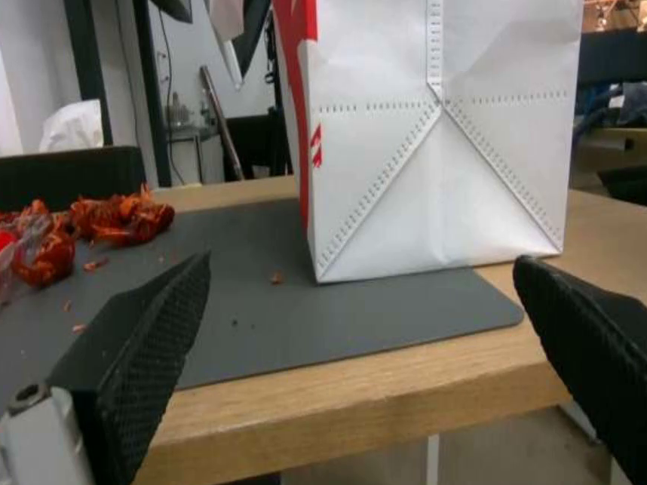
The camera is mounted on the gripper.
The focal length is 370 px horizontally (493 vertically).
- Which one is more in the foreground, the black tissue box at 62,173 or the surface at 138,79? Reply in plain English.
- The black tissue box at 62,173, by the look of it.
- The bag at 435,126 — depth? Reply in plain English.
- Around 26.3 cm.
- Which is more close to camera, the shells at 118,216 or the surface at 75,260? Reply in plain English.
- The surface at 75,260, I think.
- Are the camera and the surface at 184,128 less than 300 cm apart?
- yes
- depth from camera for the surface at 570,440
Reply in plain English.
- 118.7 cm or so.
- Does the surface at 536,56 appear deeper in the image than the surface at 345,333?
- yes
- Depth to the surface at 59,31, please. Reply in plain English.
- Close to 87.3 cm.
